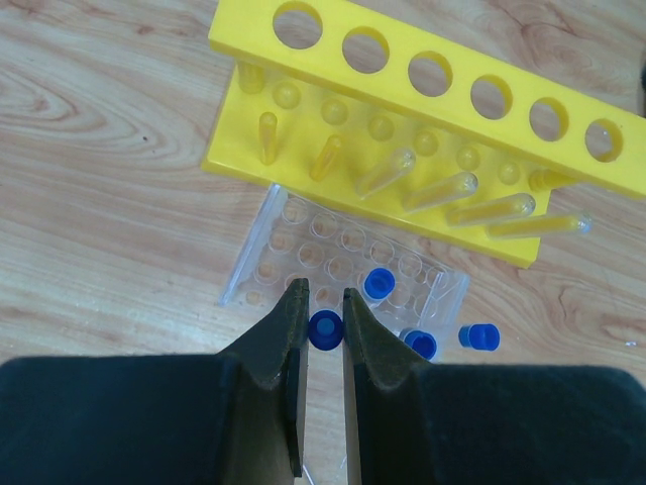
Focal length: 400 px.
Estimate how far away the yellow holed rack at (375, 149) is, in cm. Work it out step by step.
Physical span ≈ 11.3 cm
Edges: (393, 224), (449, 41)
Span in the image = √((449 − 393)² + (224 − 41)²) = 191 px
Distance from the camera = focal length × physical span / span in the image = 400 × 11.3 / 191 = 23.7 cm
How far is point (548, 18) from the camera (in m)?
0.297
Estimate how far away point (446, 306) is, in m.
0.244
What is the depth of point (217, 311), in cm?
24.8
